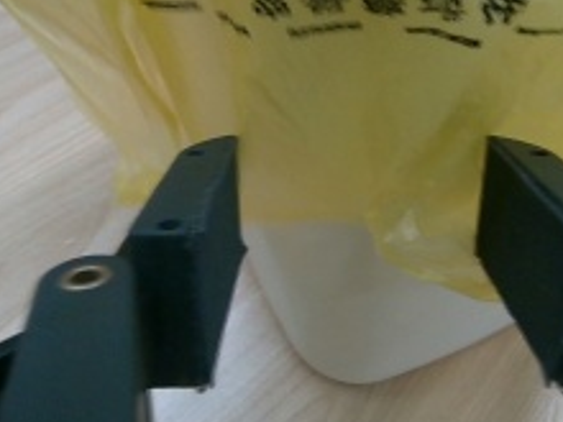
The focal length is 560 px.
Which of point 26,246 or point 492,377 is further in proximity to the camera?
point 26,246

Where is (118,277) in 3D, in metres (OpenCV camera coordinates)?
(-0.021, 0.008, 0.073)

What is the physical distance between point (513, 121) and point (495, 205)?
18mm

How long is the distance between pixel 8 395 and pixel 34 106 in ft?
0.892

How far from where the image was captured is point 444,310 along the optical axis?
167mm

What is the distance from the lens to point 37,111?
0.294 m

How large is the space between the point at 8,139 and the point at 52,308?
242 mm

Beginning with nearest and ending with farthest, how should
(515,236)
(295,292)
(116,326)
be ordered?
1. (116,326)
2. (515,236)
3. (295,292)

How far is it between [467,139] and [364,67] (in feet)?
0.087

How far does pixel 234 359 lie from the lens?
0.642ft

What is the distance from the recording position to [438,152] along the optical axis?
10.6 cm

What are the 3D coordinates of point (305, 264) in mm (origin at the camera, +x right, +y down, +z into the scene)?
(7, 14, 146)

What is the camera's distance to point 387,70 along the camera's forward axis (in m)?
0.093

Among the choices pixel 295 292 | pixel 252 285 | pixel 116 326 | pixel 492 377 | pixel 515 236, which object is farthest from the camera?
pixel 252 285

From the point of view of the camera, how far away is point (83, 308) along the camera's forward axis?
0.069 metres

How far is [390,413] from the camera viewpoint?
7.09 inches

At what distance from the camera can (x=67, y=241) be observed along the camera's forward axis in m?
0.235

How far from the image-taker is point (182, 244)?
0.249ft

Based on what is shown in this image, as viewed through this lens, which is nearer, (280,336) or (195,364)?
(195,364)

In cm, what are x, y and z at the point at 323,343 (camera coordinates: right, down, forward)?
(1.3, 4.1, 17.3)

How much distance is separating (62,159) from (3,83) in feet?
0.271

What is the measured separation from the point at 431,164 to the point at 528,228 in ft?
0.090

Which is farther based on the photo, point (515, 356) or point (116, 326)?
point (515, 356)
